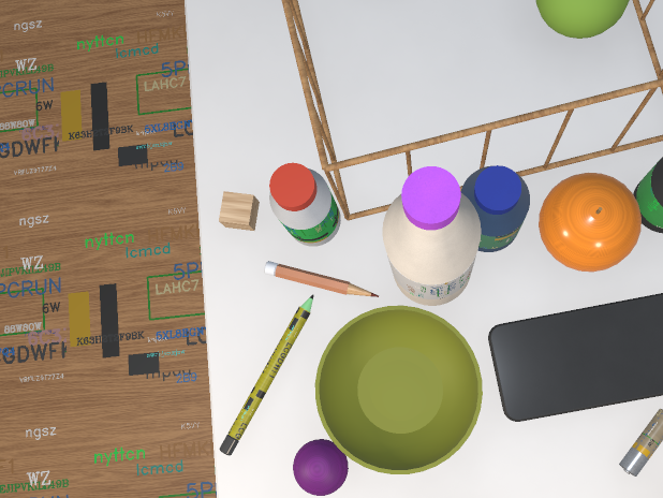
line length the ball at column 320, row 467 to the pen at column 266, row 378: 8 centimetres
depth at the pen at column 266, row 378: 67 centimetres
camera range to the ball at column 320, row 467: 62 centimetres
